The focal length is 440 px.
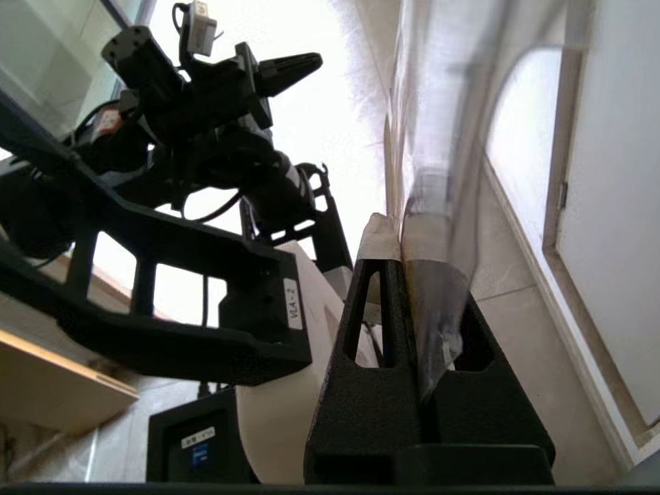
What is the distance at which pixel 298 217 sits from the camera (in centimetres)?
66.7

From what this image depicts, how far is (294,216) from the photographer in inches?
26.17

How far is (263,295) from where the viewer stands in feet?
1.014

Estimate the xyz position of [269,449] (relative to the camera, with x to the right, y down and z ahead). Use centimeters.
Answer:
(-4.1, 13.9, 30.8)

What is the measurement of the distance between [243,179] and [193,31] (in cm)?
19.4

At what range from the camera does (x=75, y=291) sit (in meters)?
0.211

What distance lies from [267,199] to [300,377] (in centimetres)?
38.4

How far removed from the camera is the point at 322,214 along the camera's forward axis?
0.665 m

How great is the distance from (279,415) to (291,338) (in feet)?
0.165

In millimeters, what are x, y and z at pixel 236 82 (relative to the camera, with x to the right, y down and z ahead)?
(-102, -182, 502)

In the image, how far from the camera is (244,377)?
0.275 m

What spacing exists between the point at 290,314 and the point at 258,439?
86 millimetres

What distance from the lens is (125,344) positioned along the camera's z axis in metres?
0.229

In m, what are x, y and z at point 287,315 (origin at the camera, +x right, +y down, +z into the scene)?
(-0.028, 0.045, 0.299)

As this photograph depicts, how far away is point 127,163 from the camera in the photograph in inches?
21.55

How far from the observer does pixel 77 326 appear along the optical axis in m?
0.211

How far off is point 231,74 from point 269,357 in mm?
351

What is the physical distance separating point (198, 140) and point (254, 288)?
29.3 cm
